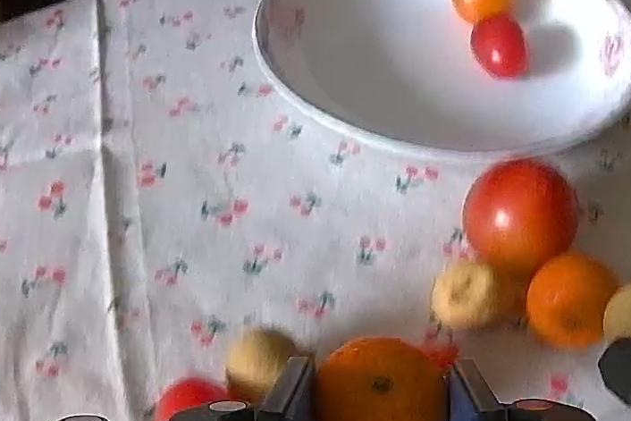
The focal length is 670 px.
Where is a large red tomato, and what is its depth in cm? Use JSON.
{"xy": [518, 213], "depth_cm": 22.4}
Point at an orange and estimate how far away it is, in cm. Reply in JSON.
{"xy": [379, 394], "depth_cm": 14.2}
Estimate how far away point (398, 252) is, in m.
0.256
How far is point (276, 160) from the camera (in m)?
0.285
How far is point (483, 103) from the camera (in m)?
0.305
